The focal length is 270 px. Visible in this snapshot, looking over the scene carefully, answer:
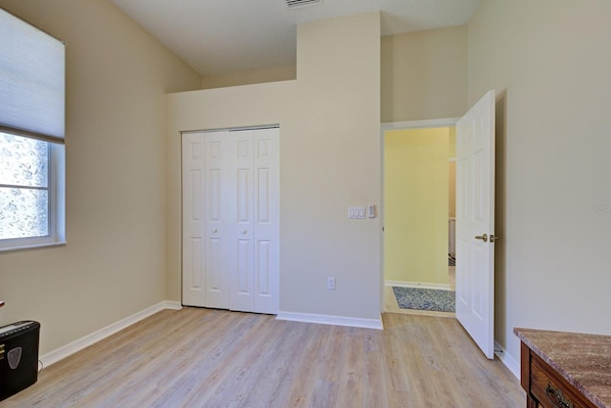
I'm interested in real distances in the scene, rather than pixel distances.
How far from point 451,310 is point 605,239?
2099 mm

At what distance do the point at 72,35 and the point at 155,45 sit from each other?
1005mm

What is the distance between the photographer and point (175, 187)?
3.20 meters

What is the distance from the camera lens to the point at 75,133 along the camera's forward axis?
2188 mm

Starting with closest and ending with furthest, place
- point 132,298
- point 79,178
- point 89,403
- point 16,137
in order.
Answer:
point 89,403, point 16,137, point 79,178, point 132,298

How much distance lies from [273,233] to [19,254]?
1.98m

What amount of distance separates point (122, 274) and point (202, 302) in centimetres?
91

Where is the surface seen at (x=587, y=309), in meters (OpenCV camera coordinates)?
(1.41, 0.53, 1.38)

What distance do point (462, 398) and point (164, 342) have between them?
228cm

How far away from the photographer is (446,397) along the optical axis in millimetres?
1673

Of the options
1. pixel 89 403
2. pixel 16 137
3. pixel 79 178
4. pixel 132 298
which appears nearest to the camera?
pixel 89 403

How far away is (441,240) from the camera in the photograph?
13.0ft

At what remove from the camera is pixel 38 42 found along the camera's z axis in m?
1.91

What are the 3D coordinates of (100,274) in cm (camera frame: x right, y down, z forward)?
(-183, 63, 239)

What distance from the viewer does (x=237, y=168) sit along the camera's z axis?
3.06 meters

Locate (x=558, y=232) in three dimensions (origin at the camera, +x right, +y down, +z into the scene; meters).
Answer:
(1.44, 0.16, 1.59)

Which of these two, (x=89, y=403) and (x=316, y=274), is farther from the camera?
(x=316, y=274)

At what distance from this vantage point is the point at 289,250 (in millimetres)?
2881

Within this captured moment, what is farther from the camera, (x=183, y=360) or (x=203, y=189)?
(x=203, y=189)

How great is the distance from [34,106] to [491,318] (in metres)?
3.67

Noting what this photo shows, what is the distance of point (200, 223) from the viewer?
317 cm

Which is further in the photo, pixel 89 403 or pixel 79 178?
pixel 79 178

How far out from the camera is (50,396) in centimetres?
163
